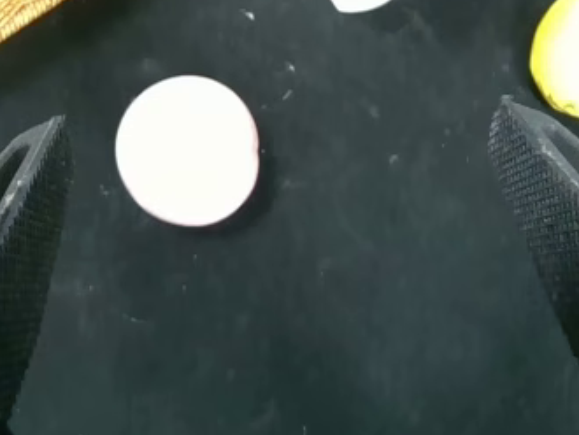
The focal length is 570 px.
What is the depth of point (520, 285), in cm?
29.0
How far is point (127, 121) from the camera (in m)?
0.253
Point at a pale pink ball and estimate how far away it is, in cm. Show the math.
Pixel: (188, 149)
Endpoints: (186, 76), (186, 227)
Apparent span = 227 - 76 = 151 px
Real span: about 6.8 cm
Distance = focal length * real span / apparent span = 570 * 6.8 / 151 = 25.7 cm
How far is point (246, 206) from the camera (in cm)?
28.3
